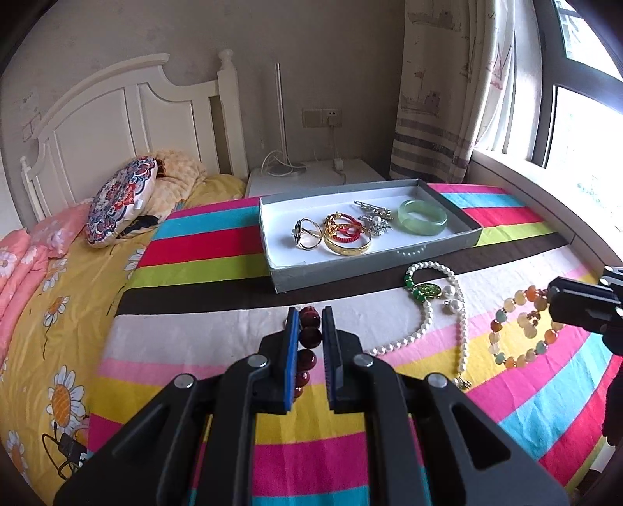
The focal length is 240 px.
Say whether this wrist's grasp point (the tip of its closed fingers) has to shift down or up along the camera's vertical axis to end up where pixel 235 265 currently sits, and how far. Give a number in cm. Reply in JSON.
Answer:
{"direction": "up", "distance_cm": 2.3}

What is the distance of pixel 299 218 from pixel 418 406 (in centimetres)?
31.4

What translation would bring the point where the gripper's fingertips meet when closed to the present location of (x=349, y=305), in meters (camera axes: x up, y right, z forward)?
(-0.014, 0.038, 0.101)

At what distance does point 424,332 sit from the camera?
0.637ft

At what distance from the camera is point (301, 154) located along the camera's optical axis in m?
1.02

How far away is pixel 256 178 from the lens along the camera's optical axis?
0.91 metres

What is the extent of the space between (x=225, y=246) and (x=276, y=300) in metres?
0.13

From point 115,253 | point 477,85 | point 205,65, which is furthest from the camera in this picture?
point 205,65

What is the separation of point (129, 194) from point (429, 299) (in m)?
0.79

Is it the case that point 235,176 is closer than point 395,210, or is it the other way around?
point 395,210

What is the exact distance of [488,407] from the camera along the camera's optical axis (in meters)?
0.13

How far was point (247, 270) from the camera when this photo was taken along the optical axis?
277 mm

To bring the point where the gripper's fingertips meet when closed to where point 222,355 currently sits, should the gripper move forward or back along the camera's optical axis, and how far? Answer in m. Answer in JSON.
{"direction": "forward", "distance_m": 0.060}

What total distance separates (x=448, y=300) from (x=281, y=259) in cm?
19.5

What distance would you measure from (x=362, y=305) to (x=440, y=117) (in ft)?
2.60

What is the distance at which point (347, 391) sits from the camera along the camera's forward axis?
70mm

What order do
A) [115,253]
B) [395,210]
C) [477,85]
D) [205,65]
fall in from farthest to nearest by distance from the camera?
1. [205,65]
2. [115,253]
3. [477,85]
4. [395,210]

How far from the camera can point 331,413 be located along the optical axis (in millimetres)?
150

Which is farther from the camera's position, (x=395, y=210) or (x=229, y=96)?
(x=229, y=96)

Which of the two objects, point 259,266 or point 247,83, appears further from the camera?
point 247,83

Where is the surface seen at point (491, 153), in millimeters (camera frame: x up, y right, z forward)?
(332, 584, 561)

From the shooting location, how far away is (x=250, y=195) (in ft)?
2.55

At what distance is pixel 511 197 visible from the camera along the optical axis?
0.44 meters

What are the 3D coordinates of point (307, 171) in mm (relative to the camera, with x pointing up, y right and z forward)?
(345, -14, 937)

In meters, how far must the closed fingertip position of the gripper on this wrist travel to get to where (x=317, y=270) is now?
0.11

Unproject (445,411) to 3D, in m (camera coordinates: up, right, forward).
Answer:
(-0.046, 0.040, 0.052)

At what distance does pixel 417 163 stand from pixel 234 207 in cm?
68.0
